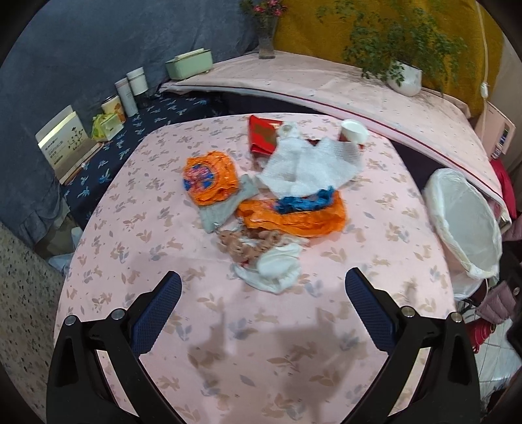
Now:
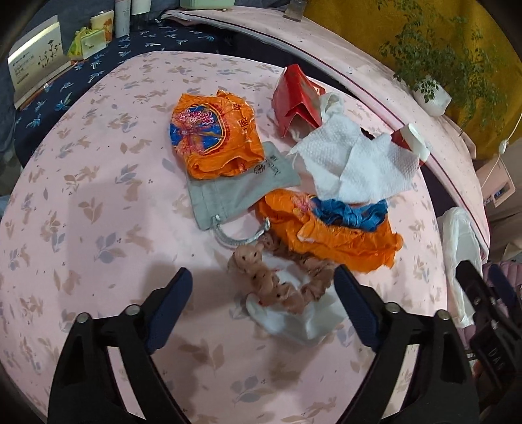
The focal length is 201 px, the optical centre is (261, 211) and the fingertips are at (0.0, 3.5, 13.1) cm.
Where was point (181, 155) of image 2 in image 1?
[191, 195]
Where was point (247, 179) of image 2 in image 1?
[231, 199]
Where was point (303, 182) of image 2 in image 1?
[264, 192]
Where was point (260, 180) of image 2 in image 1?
[236, 198]
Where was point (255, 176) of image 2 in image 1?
[235, 197]
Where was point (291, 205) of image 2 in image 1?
[251, 206]
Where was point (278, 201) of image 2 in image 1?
[243, 206]
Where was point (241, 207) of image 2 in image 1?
[227, 215]
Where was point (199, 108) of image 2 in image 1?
[198, 166]
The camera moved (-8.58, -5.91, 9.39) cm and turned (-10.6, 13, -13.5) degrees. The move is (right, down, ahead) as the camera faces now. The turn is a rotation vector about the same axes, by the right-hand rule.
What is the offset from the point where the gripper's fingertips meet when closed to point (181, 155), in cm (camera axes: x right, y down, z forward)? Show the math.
Match in image 1: (191, 195)
Lens distortion: small
With the camera's turn undone = (191, 195) rotated by (10.6, -13, 13.5) degrees = (142, 128)
Disparity in x = 142 - 181 = -39 px
Pixels from centre = 142 - 261 = -119 px
Depth = (focal length * move right - pixels from centre * move ahead) / disparity = (201 * (-8.58) - (-119) * 9.39) / (-39) = (-1724.58 - (-1117.41)) / (-39) = -607.17 / (-39) = 15.6 cm
Right of the camera ≈ -6.8 cm
Down from the camera ≈ -4.8 cm
From the fingertips = (right, down, depth) - fingertips = (-6.8, -4.8, 15.6) - (0.0, 3.5, 13.1) = (-6.8, -8.3, 2.5) cm
Is that point where the fingertips would close? no
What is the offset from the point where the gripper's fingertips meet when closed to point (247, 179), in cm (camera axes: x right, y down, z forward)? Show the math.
Match in image 1: (231, 199)
Lens distortion: small
With the camera's turn undone = (231, 199) rotated by (10.6, -13, 13.5) degrees = (189, 146)
Disparity in x = 189 - 247 = -58 px
Pixels from centre = 189 - 261 = -72 px
Depth = (focal length * move right - pixels from centre * move ahead) / disparity = (201 * (-8.58) - (-72) * 9.39) / (-58) = (-1724.58 - (-676.08)) / (-58) = -1048.5 / (-58) = 18.1 cm
Right of the camera = (x - centre x) * depth / focal length = (247 - 261) * 18.1 / 201 = -1.3 cm
Down from the camera = (y - centre y) * depth / focal length = (179 - 211) * 18.1 / 201 = -2.9 cm
From the fingertips = (right, down, depth) - fingertips = (-1.3, -2.9, 18.1) - (0.0, 3.5, 13.1) = (-1.3, -6.4, 5.0) cm
Is that point where the fingertips would close? no
